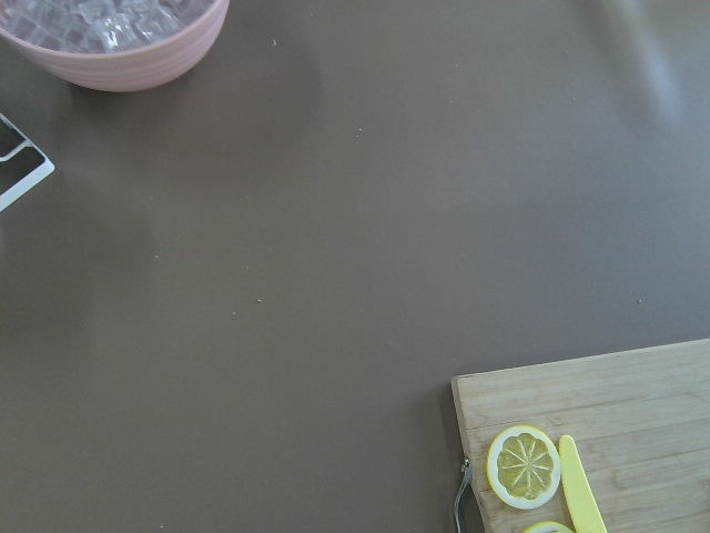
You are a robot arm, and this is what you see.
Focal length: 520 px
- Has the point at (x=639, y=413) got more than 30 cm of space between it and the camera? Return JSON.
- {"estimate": true}
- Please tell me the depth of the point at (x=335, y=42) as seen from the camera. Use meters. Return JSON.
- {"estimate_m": 0.503}
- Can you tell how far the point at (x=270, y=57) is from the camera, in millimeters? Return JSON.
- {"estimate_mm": 488}
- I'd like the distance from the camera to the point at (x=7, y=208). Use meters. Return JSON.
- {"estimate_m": 0.413}
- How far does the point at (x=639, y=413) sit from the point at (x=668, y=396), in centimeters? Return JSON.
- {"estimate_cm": 3.1}
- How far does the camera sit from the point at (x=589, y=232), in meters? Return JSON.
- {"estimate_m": 0.477}
